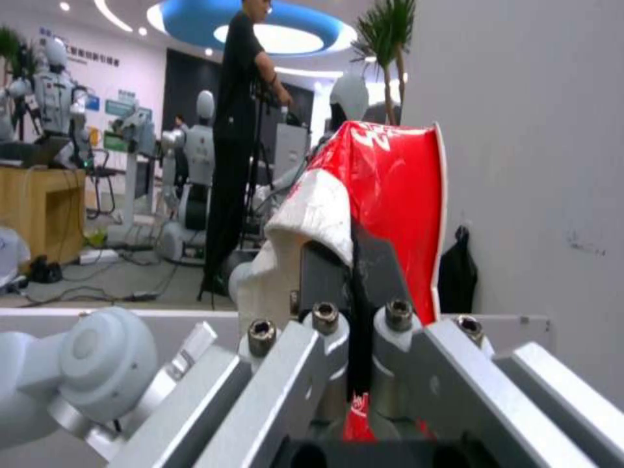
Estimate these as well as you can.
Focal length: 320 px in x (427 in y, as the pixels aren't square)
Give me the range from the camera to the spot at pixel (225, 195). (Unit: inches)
around 81.6 inches
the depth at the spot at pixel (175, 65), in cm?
around 581.4 centimetres
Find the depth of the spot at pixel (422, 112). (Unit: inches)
around 78.0 inches
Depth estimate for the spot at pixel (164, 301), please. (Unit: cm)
around 190.1 centimetres
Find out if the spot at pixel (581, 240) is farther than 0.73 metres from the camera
yes
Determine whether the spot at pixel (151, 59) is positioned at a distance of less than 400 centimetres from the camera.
no
